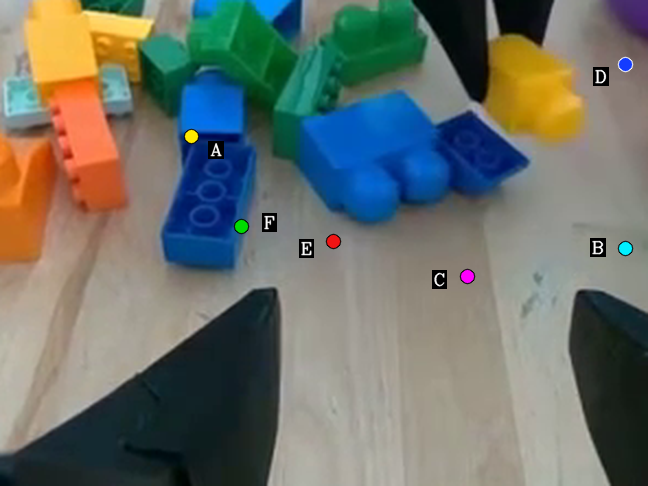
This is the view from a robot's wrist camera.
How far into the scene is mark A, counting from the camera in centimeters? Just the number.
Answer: 34.3
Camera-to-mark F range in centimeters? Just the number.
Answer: 32.8
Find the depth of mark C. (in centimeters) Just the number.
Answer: 33.3
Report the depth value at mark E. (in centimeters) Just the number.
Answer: 34.2
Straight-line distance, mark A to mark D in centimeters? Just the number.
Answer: 29.7
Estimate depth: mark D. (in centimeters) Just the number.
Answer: 45.8
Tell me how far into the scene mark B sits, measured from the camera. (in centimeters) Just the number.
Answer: 35.1
